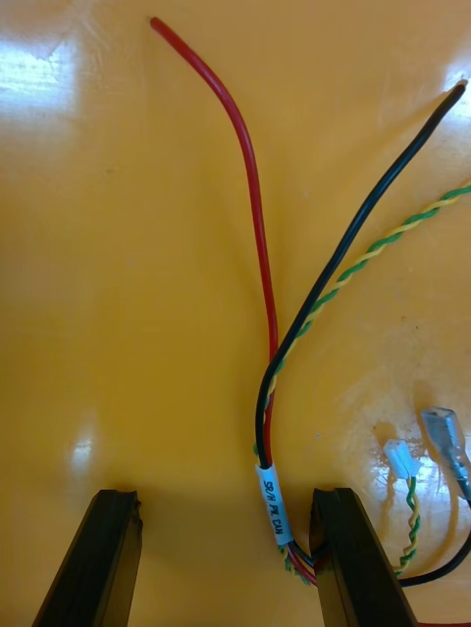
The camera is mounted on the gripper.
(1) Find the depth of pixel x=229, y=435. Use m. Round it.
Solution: From the viewpoint of this photo, pixel x=229, y=435 is 0.10 meters away.
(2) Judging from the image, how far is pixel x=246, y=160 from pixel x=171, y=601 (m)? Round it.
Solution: The vector from pixel x=246, y=160 to pixel x=171, y=601 has a length of 0.12 meters.
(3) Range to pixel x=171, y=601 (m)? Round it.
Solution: The distance from the camera to pixel x=171, y=601 comes out to 0.11 meters.
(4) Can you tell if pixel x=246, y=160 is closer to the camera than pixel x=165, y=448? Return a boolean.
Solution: true
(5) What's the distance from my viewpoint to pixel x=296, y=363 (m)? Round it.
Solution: From where the picture was taken, pixel x=296, y=363 is about 0.09 meters away.
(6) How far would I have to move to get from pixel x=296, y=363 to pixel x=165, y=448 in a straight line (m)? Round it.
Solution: The estimated distance from pixel x=165, y=448 to pixel x=296, y=363 is 0.04 meters.
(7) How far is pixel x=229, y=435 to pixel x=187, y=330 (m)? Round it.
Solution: Pixel x=187, y=330 lies at a distance from pixel x=229, y=435 of about 0.03 meters.
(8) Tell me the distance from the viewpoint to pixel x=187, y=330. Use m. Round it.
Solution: Measured from the camera, pixel x=187, y=330 is 0.09 meters away.
